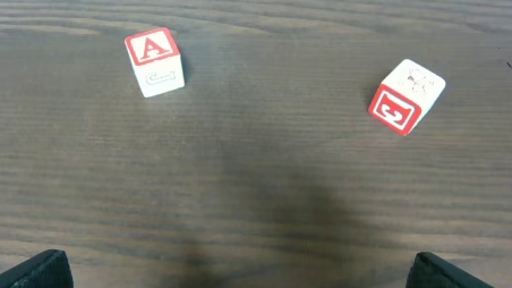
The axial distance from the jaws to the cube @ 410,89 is 142 mm.
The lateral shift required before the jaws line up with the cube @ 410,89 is 106 mm right.
